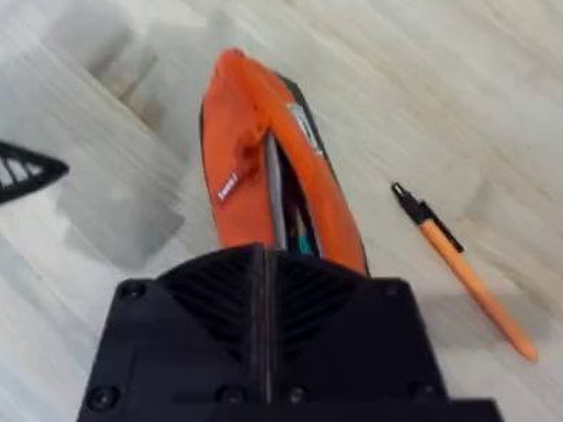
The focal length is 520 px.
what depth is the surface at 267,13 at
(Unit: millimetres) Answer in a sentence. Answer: The range from the camera to the surface at 267,13 is 403 millimetres.
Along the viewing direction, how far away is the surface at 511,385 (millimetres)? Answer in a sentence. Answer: The distance from the camera to the surface at 511,385 comes out to 350 millimetres.
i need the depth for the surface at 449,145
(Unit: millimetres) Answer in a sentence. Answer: The surface at 449,145 appears at a camera distance of 377 millimetres.
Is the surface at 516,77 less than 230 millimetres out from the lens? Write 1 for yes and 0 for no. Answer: 0
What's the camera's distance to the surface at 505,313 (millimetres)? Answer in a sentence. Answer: The distance from the camera to the surface at 505,313 comes out to 355 millimetres.
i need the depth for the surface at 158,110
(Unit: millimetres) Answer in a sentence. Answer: The surface at 158,110 appears at a camera distance of 397 millimetres.
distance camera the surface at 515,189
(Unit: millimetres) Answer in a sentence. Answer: The surface at 515,189 has a depth from the camera of 370 millimetres.
